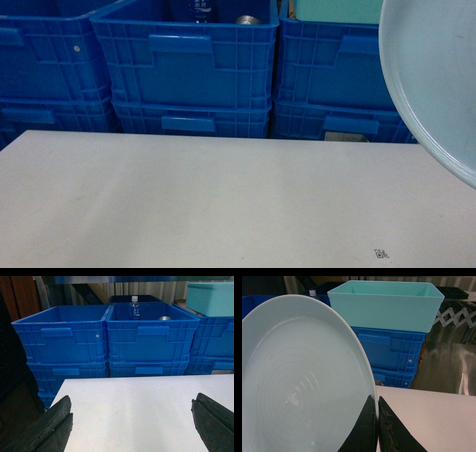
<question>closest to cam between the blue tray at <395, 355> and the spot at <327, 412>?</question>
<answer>The spot at <327, 412>.</answer>
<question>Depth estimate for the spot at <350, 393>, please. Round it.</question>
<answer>11 cm.</answer>
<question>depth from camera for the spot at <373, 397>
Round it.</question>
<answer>9 cm.</answer>
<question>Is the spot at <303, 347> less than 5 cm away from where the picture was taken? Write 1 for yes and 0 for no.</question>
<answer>0</answer>
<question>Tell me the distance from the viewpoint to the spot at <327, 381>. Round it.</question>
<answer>12 cm.</answer>
